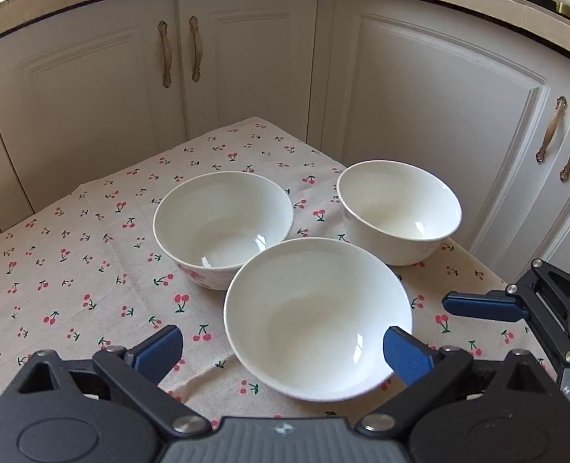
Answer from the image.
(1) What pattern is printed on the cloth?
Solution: Small red cherries
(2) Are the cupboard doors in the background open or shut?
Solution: Shut
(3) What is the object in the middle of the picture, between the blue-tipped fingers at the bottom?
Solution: It is a white bowl.
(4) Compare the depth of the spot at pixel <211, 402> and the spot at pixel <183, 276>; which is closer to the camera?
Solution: spot at pixel <211, 402>
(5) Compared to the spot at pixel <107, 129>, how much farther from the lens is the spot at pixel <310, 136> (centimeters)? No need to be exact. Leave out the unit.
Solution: 41
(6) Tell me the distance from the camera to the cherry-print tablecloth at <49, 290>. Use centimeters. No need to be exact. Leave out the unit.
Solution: 24
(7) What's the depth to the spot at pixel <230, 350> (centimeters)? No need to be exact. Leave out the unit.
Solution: 22
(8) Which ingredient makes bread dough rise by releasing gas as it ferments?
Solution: Yeast
